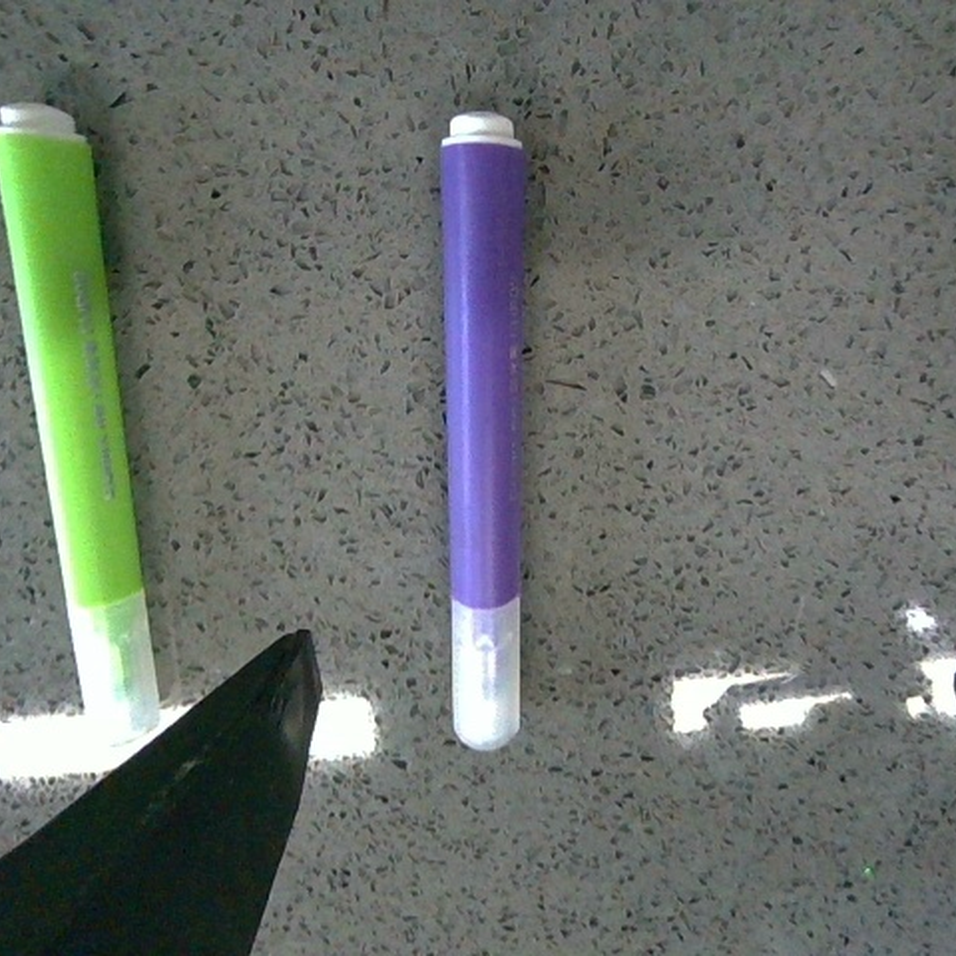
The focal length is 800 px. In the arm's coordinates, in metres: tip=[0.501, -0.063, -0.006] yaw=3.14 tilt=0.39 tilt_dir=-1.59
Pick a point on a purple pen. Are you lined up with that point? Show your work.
Purple pen: at (482, 158)
Spot straight below the gripper: (587, 537)
Error right in the picture ≈ -0.022 m
Error up in the picture ≈ 0.075 m
Picture right, in the arm's axes = (cos(yaw), sin(yaw)) = (cos(3.14), sin(3.14)) = (-1.000, 0.002)
Picture up, in the arm's axes = (-sin(yaw), cos(yaw)) = (-0.002, -1.000)
Move = error right × picture right + error up × picture up = -0.022 × (-1.000, 0.002) + 0.075 × (-0.002, -1.000) = (0.022, -0.075) m
Goal = tip + move = (0.501, -0.063) + (0.022, -0.075) = (0.523, -0.138) m
Distance to move = √(0.022² + (-0.075)²) = 0.078 m
Lined up (within 0.02 m)? 0.078 ≥ 0.02, so no
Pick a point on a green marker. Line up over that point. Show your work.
Green marker: at (40, 150)
Spot straight below the gripper: (587, 537)
Error right in the picture ≈ -0.103 m
Error up in the picture ≈ 0.075 m
Picture right, in the arm's axes = (cos(yaw), sin(yaw)) = (cos(3.14), sin(3.14)) = (-1.000, 0.002)
Picture up, in the arm's axes = (-sin(yaw), cos(yaw)) = (-0.002, -1.000)
Move = error right × picture right + error up × picture up = -0.103 × (-1.000, 0.002) + 0.075 × (-0.002, -1.000) = (0.103, -0.075) m
Goal = tip + move = (0.501, -0.063) + (0.103, -0.075) = (0.604, -0.138) m
Distance to move = √(0.103² + (-0.075)²) = 0.127 m
Lined up before the move (within 0.02 m)? 0.127 ≥ 0.02, so no
